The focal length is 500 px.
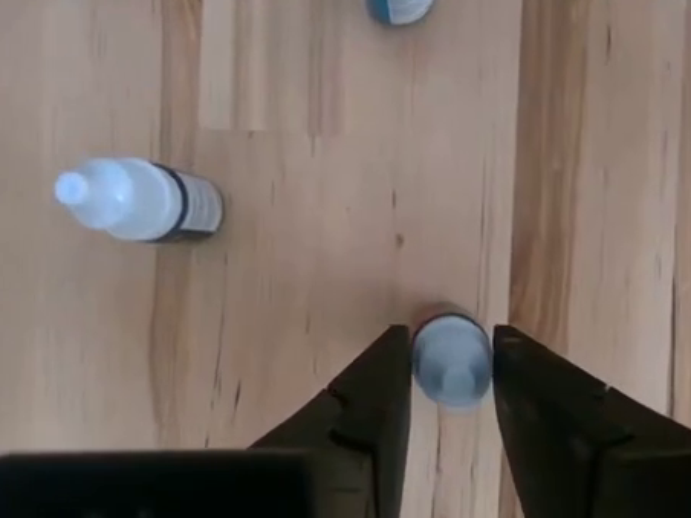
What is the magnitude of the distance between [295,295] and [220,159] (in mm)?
43

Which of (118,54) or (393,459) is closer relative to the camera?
(393,459)

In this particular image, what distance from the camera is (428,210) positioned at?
0.440 ft

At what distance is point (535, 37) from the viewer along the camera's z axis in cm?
12.9

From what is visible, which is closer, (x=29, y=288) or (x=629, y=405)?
(x=629, y=405)

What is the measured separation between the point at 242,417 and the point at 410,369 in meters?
0.063

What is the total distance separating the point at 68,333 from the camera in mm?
149

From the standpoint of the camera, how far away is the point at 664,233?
0.124 metres

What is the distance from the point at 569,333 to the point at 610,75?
71mm

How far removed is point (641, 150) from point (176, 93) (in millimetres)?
128

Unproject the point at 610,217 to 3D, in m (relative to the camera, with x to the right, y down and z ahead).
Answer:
(0.072, -0.011, 0.126)

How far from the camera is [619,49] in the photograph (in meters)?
0.126

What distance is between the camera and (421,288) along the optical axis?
0.441 feet

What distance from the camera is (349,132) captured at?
0.137m

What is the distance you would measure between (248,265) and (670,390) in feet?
0.395

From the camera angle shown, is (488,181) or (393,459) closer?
(393,459)

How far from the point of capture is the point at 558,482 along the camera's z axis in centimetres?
6.6

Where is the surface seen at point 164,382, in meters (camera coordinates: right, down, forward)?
(-0.050, 0.035, 0.145)

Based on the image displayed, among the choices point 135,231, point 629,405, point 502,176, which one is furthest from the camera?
point 502,176

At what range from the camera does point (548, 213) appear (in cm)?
12.9

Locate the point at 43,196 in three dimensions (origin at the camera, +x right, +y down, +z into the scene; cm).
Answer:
(-8.4, -1.8, 15.0)

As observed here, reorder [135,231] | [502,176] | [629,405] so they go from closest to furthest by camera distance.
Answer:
[629,405] < [135,231] < [502,176]
